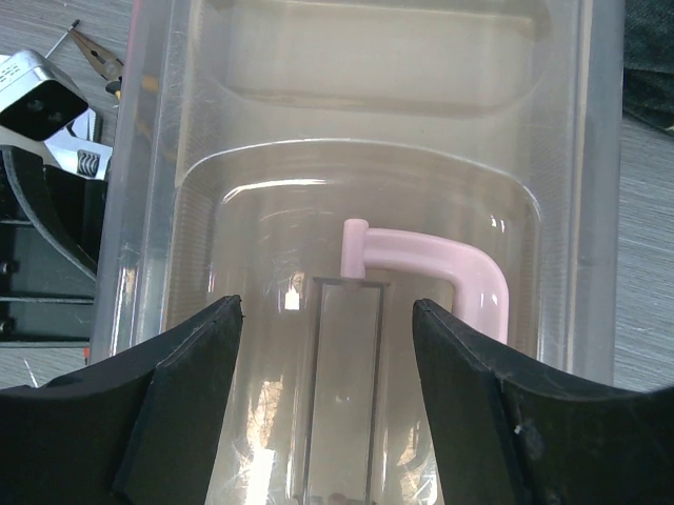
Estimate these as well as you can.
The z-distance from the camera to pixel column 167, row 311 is 0.159 m.
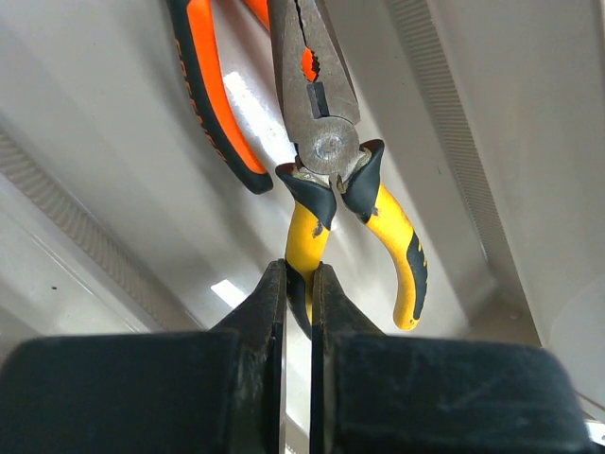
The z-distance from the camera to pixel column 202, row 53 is 0.120 m.
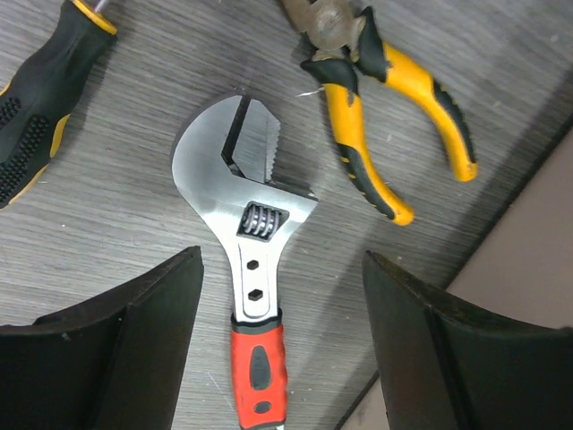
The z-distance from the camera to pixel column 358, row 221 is 0.193 m.
